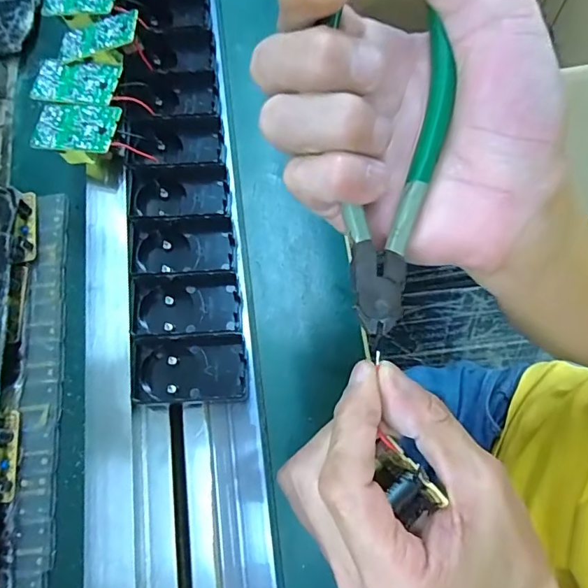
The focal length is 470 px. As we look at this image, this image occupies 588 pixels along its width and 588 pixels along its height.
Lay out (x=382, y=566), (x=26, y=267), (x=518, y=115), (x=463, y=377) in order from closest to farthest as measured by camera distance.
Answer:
(x=382, y=566), (x=518, y=115), (x=26, y=267), (x=463, y=377)

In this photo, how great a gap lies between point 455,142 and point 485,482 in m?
0.136

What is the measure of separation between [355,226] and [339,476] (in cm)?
9.8

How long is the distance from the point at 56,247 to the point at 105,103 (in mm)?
125

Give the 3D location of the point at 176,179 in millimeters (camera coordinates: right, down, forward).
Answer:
(-86, -83, 350)

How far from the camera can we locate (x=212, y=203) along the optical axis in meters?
0.340

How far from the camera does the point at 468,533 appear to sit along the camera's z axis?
0.174m

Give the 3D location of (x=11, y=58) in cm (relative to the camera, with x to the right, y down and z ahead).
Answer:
(-27.8, -22.9, 47.8)

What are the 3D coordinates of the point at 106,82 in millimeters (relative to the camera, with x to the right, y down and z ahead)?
(-136, -152, 353)

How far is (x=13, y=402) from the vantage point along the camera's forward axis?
1.111 ft

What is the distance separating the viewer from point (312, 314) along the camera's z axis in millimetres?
386

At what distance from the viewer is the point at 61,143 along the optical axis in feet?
1.106

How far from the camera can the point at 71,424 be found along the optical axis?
1.137ft

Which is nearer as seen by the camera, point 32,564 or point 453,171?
point 453,171

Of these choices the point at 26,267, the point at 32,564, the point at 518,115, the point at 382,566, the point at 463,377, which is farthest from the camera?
the point at 463,377

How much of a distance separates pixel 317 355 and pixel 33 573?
0.831 feet

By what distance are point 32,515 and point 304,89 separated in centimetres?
32.7

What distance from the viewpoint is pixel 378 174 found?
0.602ft

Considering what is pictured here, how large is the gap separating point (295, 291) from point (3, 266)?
223mm

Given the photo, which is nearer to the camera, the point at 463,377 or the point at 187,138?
the point at 187,138

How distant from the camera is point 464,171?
195 millimetres

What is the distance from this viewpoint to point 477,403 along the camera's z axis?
46.3 centimetres

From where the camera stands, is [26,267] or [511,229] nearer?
[511,229]
